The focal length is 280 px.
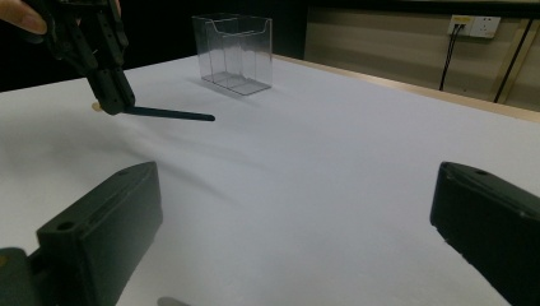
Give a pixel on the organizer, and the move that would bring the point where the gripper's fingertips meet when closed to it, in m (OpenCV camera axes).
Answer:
(234, 52), offset (-0.057, -0.145, 0.270)

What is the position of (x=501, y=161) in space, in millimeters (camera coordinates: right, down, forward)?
(215, 8, 255)

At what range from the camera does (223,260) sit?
172 mm

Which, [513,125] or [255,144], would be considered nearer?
[255,144]

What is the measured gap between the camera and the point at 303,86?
1.442ft

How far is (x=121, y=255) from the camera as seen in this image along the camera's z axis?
0.068 m

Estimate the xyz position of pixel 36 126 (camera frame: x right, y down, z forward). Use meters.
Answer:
(-0.289, -0.032, 0.340)

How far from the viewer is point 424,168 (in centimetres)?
24.8

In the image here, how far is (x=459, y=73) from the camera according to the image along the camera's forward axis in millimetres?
1251

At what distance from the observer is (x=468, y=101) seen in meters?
0.428

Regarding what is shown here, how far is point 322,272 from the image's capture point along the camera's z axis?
0.535 feet

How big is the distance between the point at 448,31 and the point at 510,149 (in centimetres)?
117.3

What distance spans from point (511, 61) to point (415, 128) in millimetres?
1201

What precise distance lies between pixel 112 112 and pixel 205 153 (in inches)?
3.70

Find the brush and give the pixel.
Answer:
[172, 115]

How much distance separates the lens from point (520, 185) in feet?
0.734

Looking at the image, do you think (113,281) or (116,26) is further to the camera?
(116,26)

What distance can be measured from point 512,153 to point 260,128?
0.254m

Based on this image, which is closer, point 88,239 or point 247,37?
point 88,239
